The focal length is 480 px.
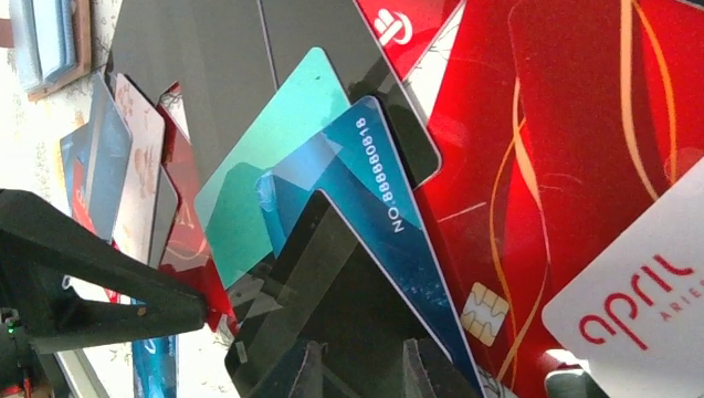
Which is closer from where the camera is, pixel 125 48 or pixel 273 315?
pixel 273 315

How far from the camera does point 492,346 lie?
91 millimetres

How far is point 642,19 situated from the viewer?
2.64 inches

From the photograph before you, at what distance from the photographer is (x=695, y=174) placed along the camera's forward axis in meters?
0.064

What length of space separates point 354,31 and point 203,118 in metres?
0.076

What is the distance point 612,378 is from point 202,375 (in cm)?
16.1

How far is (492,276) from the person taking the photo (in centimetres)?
9.0

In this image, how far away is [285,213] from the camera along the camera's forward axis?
134 millimetres

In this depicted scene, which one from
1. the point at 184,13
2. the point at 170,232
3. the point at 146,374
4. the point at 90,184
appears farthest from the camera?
the point at 90,184

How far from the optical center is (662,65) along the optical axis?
0.066 meters

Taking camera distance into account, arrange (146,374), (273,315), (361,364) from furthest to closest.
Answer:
(146,374), (273,315), (361,364)

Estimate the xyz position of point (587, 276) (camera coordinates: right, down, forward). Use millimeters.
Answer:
(38, 13, 76)

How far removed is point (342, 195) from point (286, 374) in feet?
0.165

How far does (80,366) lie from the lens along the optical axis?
34.2 cm

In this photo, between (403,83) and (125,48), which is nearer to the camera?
(403,83)

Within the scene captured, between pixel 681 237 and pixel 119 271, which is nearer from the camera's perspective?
pixel 681 237

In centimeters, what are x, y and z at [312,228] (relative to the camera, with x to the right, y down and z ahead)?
(-1.0, 0.8, 12.6)

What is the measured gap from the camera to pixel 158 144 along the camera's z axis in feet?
0.631

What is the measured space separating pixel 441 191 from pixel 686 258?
0.142ft

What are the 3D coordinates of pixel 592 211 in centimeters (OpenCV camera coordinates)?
(3.9, 0.2, 7.5)

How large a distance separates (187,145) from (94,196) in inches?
4.88

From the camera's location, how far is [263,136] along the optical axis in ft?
0.455

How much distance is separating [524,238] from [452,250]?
0.62 inches
